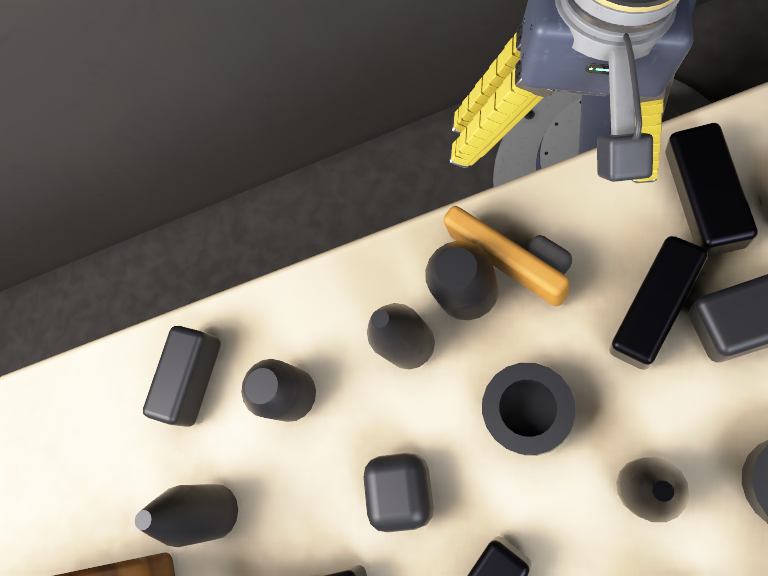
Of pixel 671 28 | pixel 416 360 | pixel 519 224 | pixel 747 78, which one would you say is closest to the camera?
pixel 671 28

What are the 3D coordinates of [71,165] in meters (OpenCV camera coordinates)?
(-0.720, -0.282, 1.457)

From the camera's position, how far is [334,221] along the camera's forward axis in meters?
1.67

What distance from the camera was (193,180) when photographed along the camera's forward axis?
1.65m

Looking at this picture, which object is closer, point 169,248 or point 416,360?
point 416,360

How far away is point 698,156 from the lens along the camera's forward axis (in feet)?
2.23

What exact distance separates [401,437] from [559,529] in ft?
0.63

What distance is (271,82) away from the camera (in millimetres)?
1389

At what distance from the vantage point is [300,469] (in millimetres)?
747

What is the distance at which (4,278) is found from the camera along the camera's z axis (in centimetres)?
183.1

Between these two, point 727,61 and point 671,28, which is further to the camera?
point 727,61

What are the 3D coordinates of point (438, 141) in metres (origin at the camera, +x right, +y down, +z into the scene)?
(0.142, -0.382, 1.649)

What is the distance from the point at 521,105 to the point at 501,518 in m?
0.45

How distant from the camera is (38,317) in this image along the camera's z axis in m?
1.83

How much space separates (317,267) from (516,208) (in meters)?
0.26

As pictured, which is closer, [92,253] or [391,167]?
[391,167]

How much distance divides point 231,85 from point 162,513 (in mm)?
987

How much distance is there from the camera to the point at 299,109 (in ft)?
4.92

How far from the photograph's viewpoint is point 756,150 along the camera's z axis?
709 mm

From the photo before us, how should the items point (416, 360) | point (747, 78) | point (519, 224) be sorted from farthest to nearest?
point (747, 78) → point (519, 224) → point (416, 360)

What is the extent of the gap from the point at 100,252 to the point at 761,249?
1.69 metres

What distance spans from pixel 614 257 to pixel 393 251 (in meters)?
0.26

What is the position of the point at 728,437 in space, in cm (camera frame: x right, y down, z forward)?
(34.9, 15.1, 64.0)
